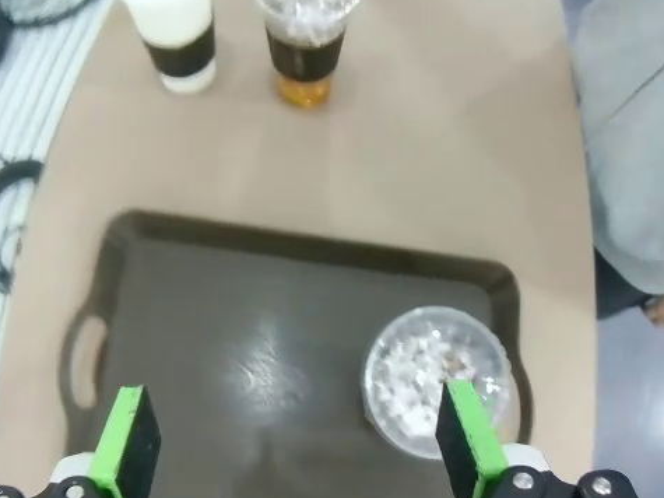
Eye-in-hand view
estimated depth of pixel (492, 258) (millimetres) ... 490
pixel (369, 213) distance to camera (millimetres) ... 493
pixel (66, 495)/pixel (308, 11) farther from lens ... pixel (308, 11)
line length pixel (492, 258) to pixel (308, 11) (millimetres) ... 293
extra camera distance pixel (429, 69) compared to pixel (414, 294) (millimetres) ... 82
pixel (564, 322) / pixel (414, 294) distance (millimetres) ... 162
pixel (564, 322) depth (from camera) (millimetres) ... 475
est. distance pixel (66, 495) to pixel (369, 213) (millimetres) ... 431
